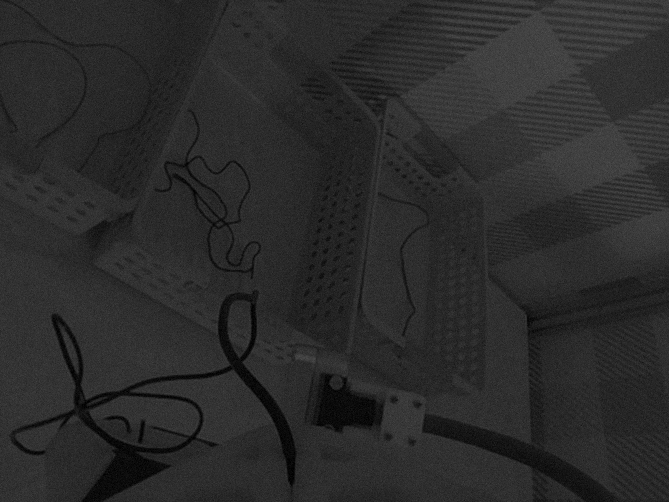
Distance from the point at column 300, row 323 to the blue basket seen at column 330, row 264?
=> 6.4 cm
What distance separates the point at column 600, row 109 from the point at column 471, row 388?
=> 35.2 cm
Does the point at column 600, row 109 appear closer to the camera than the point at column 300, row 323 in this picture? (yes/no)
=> no
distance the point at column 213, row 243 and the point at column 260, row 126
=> 16.1 cm
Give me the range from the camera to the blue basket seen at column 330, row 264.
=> 51.7 cm
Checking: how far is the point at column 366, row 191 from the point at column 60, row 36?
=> 30.5 cm
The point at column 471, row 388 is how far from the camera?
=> 57.0 cm
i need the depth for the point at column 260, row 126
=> 57.1 cm
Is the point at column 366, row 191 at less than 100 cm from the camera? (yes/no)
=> yes
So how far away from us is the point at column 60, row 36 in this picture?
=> 41.7 cm
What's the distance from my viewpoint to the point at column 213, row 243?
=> 47.4 cm
